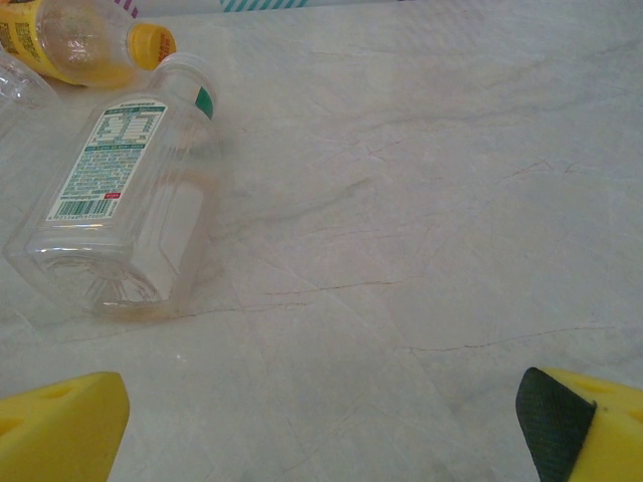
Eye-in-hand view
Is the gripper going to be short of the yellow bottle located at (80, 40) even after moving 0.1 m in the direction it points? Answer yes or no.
Yes
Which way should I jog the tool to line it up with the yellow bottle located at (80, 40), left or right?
Left
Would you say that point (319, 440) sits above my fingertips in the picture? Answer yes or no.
No
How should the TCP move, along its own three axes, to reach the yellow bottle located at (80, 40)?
Left 0.173 m, up 0.079 m and forward 0.248 m
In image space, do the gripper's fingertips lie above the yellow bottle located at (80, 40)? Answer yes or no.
No
